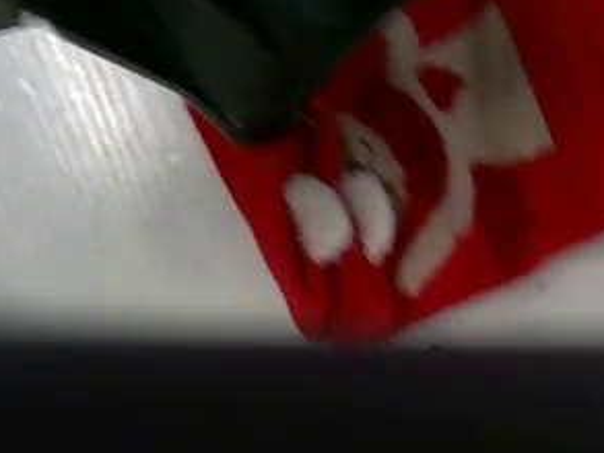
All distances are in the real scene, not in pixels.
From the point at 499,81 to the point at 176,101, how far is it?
80 mm

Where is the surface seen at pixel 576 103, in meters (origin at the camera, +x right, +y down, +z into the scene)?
(0.064, -0.028, 0.185)

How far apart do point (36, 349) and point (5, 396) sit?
1.5 centimetres

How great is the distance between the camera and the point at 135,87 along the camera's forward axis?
8.20 inches

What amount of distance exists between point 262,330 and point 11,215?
7.0 centimetres

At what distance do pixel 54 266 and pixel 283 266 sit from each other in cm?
6.0

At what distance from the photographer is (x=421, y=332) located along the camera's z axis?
0.202 metres

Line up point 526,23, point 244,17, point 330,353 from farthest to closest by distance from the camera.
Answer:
point 330,353 → point 526,23 → point 244,17

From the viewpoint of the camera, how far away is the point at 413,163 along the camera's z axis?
7.48 inches

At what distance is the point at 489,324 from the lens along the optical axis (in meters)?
0.201

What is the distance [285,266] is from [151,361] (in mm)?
44

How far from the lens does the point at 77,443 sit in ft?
0.695

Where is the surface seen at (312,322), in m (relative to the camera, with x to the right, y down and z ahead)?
(0.003, 0.024, 0.199)

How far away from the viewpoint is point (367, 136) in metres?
0.191

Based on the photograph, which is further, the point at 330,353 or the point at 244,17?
the point at 330,353

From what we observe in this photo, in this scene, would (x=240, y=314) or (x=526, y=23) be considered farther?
(x=240, y=314)

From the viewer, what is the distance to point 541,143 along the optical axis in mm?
186

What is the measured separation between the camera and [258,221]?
0.198m

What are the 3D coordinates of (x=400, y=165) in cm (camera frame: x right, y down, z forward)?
(2.3, -1.4, 19.1)

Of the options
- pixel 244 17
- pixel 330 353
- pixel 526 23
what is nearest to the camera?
pixel 244 17

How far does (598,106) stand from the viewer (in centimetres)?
18.5

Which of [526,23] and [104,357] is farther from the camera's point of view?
[104,357]

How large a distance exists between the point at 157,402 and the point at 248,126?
0.255 ft
